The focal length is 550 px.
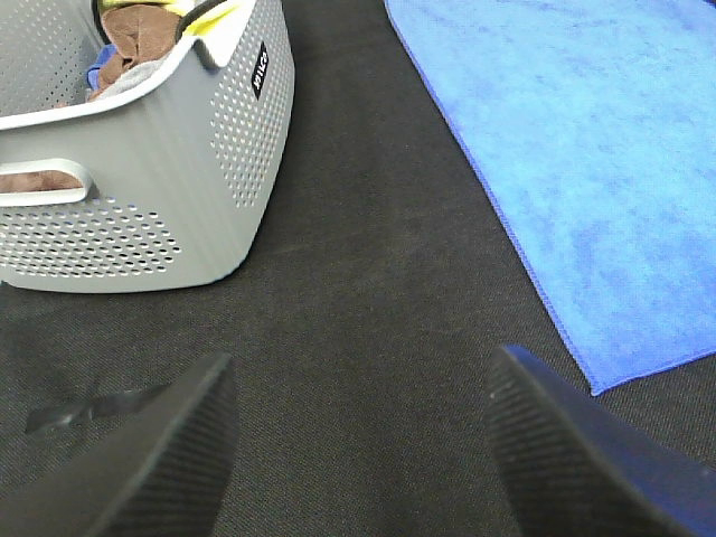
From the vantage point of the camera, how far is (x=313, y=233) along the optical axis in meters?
0.476

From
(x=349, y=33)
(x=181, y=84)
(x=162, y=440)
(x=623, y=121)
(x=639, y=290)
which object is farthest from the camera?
(x=349, y=33)

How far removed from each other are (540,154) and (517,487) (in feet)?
1.435

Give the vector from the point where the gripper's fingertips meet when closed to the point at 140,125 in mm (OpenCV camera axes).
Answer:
(-122, -99, 195)

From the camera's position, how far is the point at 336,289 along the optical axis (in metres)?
0.436

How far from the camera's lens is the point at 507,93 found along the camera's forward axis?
1.848ft

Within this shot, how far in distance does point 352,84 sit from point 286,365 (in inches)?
13.38

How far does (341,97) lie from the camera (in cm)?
59.4

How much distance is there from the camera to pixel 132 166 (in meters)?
0.335

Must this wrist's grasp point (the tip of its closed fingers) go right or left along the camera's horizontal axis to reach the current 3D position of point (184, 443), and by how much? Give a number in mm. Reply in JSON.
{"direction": "left", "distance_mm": 28}

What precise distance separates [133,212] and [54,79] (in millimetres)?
285

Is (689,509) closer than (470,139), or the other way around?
(689,509)

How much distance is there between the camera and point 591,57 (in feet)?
1.915

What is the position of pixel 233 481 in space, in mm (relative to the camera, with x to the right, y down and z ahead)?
(-77, 149, 349)

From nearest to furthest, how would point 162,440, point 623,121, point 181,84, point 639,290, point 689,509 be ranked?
point 689,509 → point 162,440 → point 181,84 → point 639,290 → point 623,121

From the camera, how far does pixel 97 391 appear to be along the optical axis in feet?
1.324

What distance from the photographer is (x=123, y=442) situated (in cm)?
8.2

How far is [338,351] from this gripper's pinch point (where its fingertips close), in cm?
28.3

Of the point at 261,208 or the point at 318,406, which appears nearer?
the point at 318,406

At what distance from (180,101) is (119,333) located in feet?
0.661

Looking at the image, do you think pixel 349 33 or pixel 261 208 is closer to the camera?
pixel 261 208

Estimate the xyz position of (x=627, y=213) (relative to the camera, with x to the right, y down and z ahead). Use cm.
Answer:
(21.9, -2.5, 45.0)

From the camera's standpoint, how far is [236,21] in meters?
0.426

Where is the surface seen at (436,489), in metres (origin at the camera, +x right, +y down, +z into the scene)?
(0.048, 0.147, 0.333)

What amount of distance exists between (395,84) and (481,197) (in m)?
0.190

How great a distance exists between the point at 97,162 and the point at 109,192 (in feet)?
0.087

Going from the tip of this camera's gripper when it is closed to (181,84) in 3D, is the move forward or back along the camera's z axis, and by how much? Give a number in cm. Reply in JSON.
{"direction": "forward", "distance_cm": 21.0}
